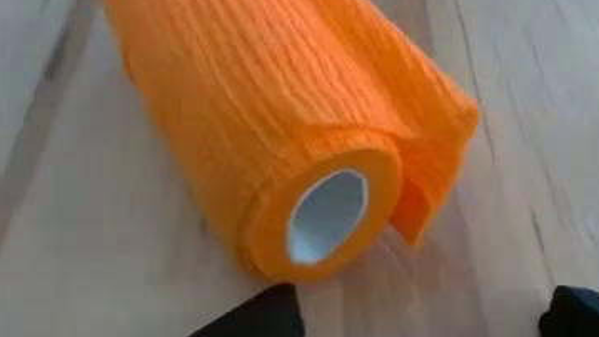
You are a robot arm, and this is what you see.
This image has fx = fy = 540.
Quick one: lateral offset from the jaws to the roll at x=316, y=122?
left: 20 millimeters

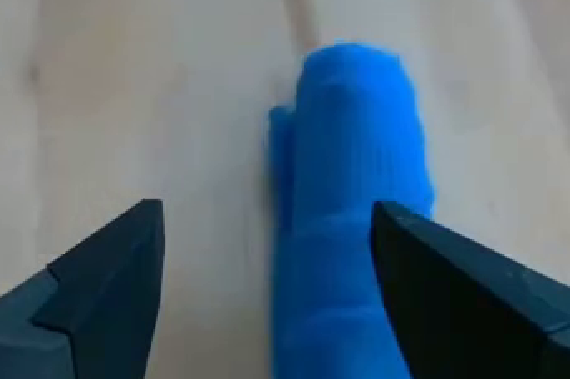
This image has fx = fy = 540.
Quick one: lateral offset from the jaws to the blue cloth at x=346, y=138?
right: 23 millimeters

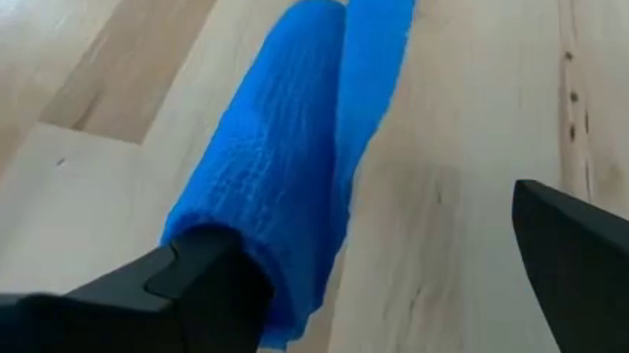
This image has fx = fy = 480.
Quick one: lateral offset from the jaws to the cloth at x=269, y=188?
left: 26 millimeters

